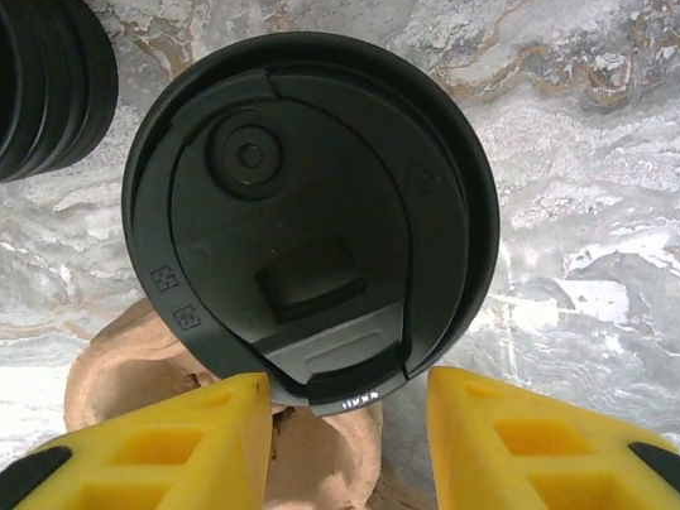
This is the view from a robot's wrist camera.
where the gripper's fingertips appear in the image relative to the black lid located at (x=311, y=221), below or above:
below
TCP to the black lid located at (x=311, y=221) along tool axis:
2 cm
